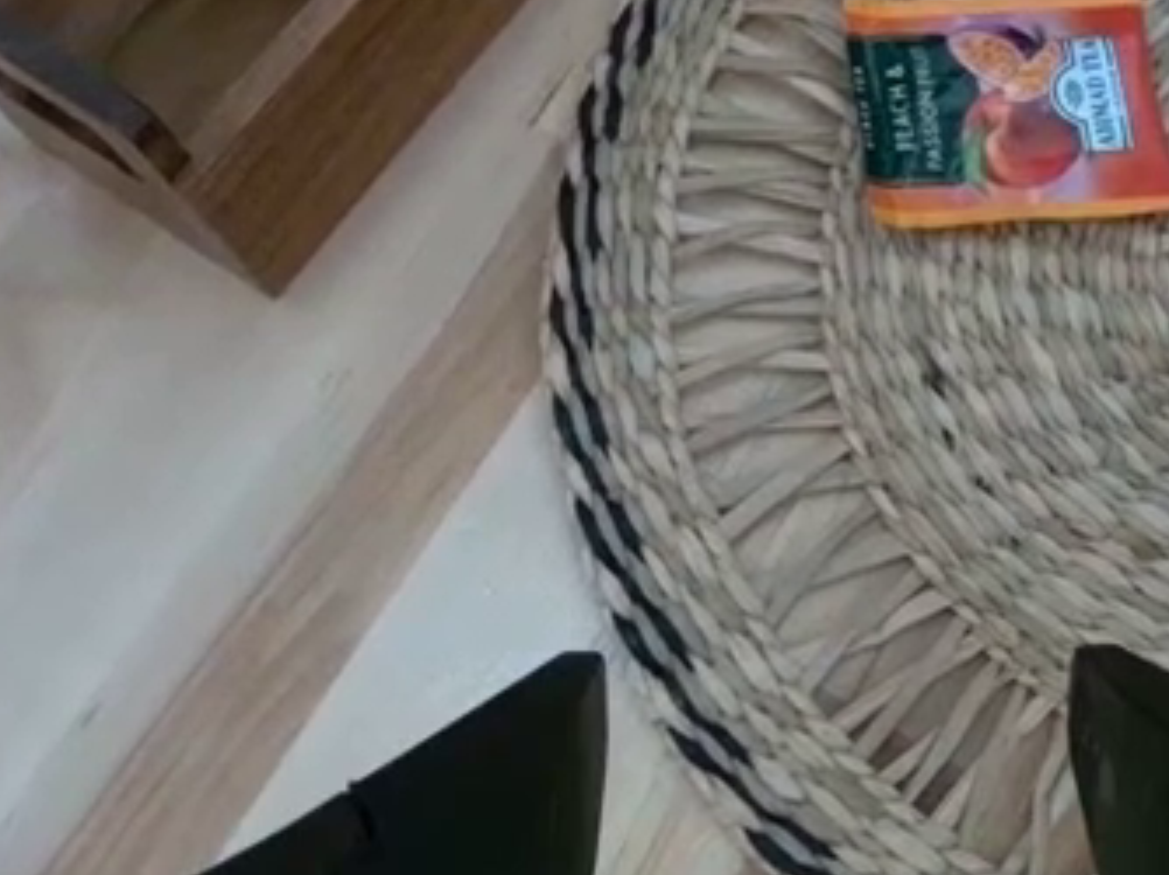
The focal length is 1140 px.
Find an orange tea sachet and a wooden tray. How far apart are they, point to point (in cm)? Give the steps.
Orange tea sachet: at (1002, 78), depth ≈ 27.1 cm
Wooden tray: at (218, 22), depth ≈ 27.7 cm
Difference in the image plane ≈ 19.2 cm
Depth difference = 27.7 - 27.1 = 0.6 cm
Straight-line distance = sqrt(difference in the image plane^2 + depth difference^2) = sqrt(19.2^2 + 0.6^2) = 19.2 cm
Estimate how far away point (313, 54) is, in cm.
23.0
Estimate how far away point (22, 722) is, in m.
0.24
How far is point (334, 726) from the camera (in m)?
0.24
